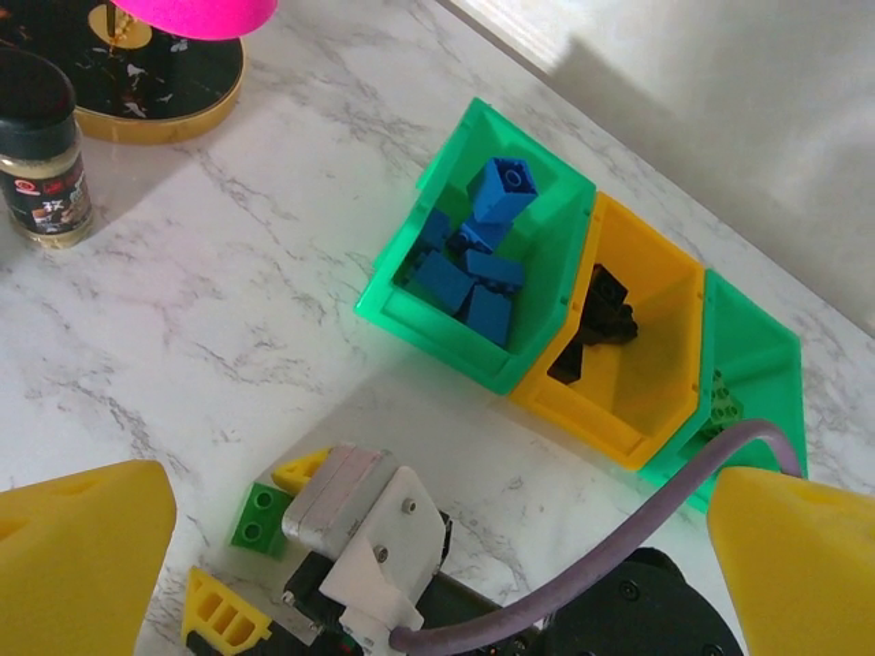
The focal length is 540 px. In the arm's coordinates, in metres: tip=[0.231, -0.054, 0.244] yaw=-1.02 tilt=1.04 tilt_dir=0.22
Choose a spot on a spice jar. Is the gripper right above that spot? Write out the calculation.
Spice jar: pixel (49, 179)
Spot straight below the gripper: (292, 527)
Offset right in the picture ≈ -0.116 m
Offset up in the picture ≈ 0.152 m
Picture right, in the arm's axes = (cos(yaw), sin(yaw)) = (cos(-1.02), sin(-1.02)) = (0.523, -0.852)
Picture up, in the arm's axes = (-sin(yaw), cos(yaw)) = (0.852, 0.523)
Move = offset right · picture right + offset up · picture up = -0.116 · (0.523, -0.852) + 0.152 · (0.852, 0.523) = (0.069, 0.178) m
New position = tip + move = (0.231, -0.054) + (0.069, 0.178) = (0.300, 0.124) m
Length of the move = √(0.069² + 0.178²) = 0.191 m
Lined up (within 0.02 m)? 0.191 ≥ 0.02, so no
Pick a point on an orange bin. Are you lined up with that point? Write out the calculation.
Orange bin: pixel (641, 377)
Spot straight below the gripper: (292, 527)
Offset right in the picture ≈ 0.294 m
Offset up in the picture ≈ 0.134 m
Picture right, in the arm's axes = (cos(yaw), sin(yaw)) = (cos(-1.02), sin(-1.02)) = (0.523, -0.852)
Picture up, in the arm's axes = (-sin(yaw), cos(yaw)) = (0.852, 0.523)
Move = offset right · picture right + offset up · picture up = 0.294 · (0.523, -0.852) + 0.134 · (0.852, 0.523) = (0.268, -0.180) m
New position = tip + move = (0.231, -0.054) + (0.268, -0.180) = (0.499, -0.234) m
Length of the move = √(0.268² + (-0.180)²) = 0.323 m
Lined up (within 0.02 m)? 0.323 ≥ 0.02, so no
